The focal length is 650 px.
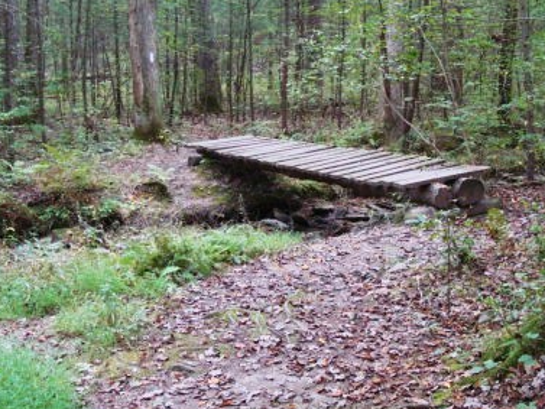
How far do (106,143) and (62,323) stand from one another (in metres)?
9.71

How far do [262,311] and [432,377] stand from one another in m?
1.97

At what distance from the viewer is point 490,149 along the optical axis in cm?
1052

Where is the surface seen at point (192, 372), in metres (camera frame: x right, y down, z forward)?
(-0.57, 1.21, 4.87)

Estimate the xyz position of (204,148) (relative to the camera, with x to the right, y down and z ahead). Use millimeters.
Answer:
(-1156, -977, 11394)

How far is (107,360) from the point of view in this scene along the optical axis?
17.0 feet

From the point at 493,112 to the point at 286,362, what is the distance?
21.2 feet

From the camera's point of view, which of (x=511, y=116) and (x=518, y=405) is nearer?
(x=518, y=405)

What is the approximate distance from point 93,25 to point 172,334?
1811 cm

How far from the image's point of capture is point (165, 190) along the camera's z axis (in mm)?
10537

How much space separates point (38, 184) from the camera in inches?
402

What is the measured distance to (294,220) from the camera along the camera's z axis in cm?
995

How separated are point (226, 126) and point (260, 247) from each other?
35.7 ft

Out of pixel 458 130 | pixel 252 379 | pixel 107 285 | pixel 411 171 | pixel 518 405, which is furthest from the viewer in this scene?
pixel 458 130

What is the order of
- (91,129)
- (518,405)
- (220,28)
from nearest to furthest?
(518,405)
(91,129)
(220,28)

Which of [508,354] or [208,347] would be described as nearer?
[508,354]

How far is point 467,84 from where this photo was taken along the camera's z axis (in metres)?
10.2

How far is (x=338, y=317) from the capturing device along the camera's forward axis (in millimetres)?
5523

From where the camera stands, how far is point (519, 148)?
978cm

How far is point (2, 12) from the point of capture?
17846 mm

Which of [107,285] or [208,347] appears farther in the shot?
[107,285]

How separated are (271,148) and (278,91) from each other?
11.8m

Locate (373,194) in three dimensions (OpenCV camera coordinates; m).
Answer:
(1.26, -0.13, 8.06)
